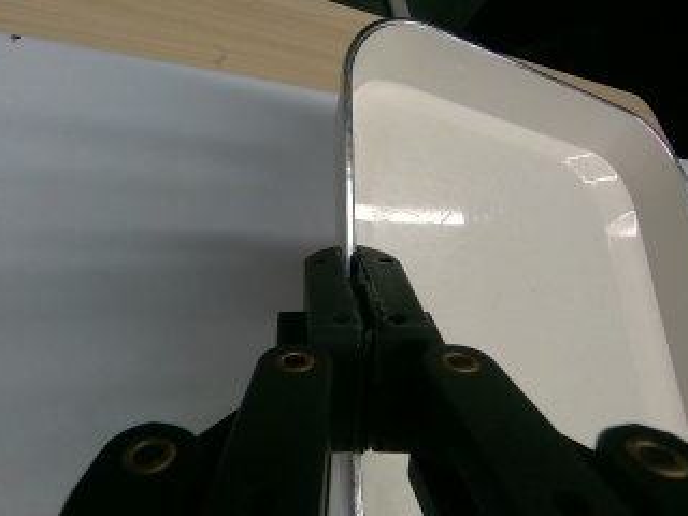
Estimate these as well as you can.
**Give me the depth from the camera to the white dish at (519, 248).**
around 17.2 cm

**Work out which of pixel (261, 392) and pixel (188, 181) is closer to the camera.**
pixel (261, 392)

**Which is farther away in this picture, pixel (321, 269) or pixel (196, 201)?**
pixel (196, 201)

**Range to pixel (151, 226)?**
around 17.5 cm

